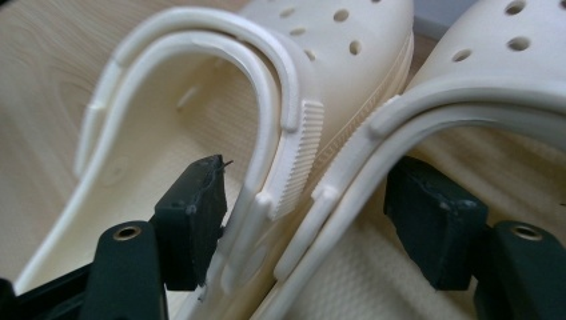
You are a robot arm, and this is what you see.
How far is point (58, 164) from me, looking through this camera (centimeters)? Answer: 20.6 centimetres.
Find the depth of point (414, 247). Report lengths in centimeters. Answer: Point (414, 247) sits about 8.1 centimetres away.
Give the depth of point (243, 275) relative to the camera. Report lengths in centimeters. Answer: It's roughly 9.2 centimetres from the lens.
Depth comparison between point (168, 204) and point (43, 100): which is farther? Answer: Point (43, 100) is farther.
